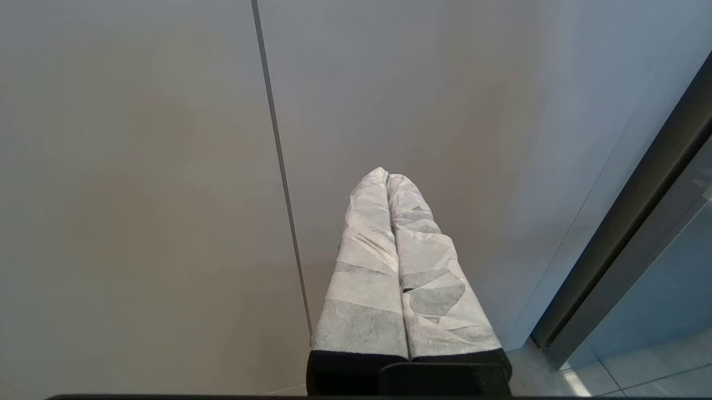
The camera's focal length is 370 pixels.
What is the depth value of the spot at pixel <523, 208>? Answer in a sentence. From the lens, the spot at pixel <523, 208> is about 55 cm away.
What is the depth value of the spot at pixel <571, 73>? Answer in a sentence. From the lens, the spot at pixel <571, 73> is about 41 cm away.
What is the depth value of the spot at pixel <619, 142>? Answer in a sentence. From the lens, the spot at pixel <619, 142> is about 51 cm away.
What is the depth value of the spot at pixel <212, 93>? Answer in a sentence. From the lens, the spot at pixel <212, 93> is about 33 cm away.
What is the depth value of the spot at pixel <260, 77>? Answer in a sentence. From the lens, the spot at pixel <260, 77> is about 33 cm away.
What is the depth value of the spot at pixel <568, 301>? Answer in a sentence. From the lens, the spot at pixel <568, 301> is about 79 cm away.
